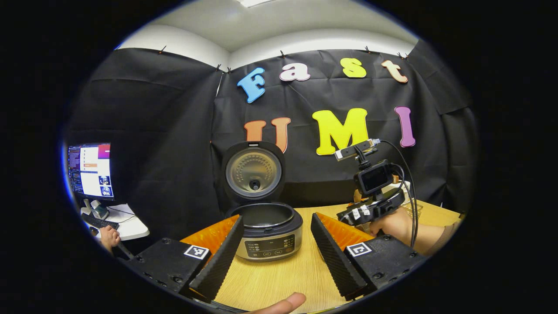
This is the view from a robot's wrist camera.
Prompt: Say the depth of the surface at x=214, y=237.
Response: 0.090 metres

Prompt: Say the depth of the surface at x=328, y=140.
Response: 0.724 metres

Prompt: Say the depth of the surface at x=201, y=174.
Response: 0.836 metres

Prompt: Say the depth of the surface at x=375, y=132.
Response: 0.612 metres

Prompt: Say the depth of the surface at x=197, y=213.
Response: 0.754 metres

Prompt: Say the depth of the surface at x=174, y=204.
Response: 0.642 metres

